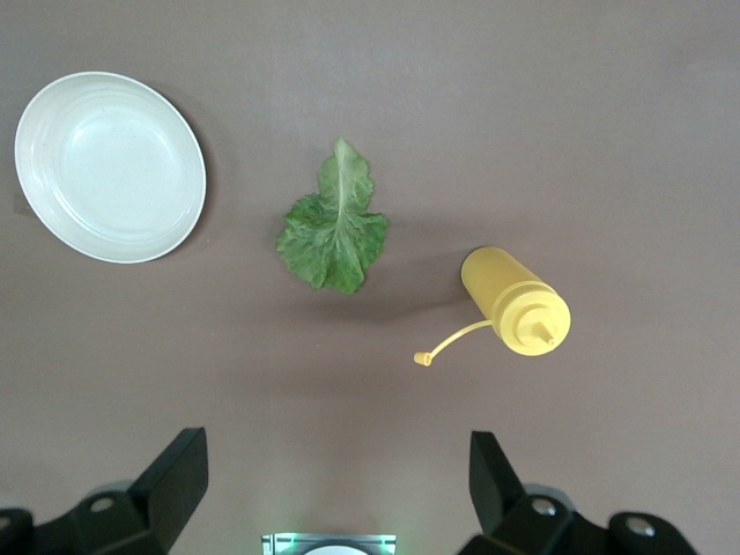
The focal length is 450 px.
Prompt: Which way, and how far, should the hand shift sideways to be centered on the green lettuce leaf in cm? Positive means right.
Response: -3.4

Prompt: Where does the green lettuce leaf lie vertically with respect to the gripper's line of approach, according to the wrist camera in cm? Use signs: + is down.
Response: -6.1

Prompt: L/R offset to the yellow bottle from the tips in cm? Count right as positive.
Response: 14.2

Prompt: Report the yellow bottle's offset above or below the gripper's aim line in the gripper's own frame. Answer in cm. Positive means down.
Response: -0.5

